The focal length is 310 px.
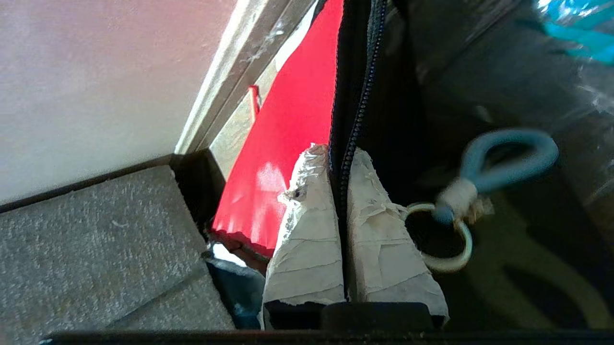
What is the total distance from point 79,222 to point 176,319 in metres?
0.259

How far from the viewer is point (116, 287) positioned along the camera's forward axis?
0.556 meters

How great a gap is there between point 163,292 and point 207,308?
0.324 ft

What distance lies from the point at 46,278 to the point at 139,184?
0.213 m

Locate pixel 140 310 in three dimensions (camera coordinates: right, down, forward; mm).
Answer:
(-319, 257, 577)

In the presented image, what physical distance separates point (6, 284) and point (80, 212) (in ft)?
0.473

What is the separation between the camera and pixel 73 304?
523mm

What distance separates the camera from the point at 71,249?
0.541m

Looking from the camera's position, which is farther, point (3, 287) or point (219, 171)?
point (219, 171)

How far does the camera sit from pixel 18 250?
51.1 centimetres

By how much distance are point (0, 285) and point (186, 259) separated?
0.913 ft

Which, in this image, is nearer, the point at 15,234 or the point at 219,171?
the point at 15,234

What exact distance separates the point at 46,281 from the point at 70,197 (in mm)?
146

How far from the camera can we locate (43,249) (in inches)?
20.64

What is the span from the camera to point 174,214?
634 millimetres

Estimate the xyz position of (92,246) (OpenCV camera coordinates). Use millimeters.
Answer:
(-395, 131, 557)

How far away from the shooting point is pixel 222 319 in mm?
647

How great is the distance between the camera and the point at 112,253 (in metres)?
0.566

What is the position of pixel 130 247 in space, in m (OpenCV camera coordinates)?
(-0.340, 0.140, 0.581)

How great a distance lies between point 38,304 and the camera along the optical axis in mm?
503
